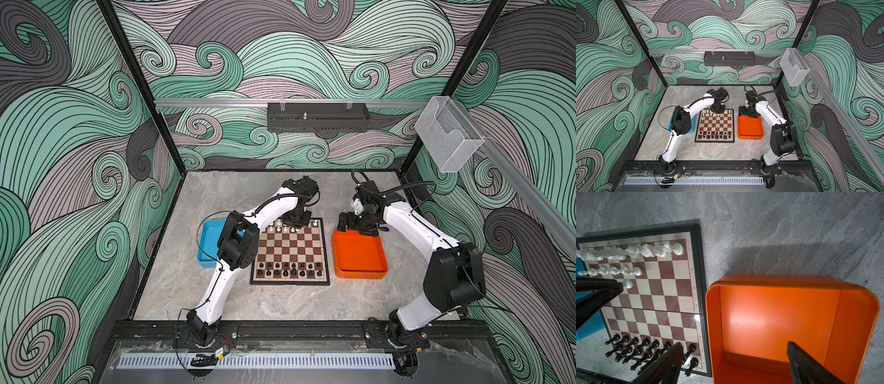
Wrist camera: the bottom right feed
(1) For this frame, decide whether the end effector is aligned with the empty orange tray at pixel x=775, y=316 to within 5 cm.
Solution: no
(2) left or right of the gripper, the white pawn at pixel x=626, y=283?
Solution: left
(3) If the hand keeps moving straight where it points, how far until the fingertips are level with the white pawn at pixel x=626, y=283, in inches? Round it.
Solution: 5 in
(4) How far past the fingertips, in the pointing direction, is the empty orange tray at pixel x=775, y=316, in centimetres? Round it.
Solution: 8 cm
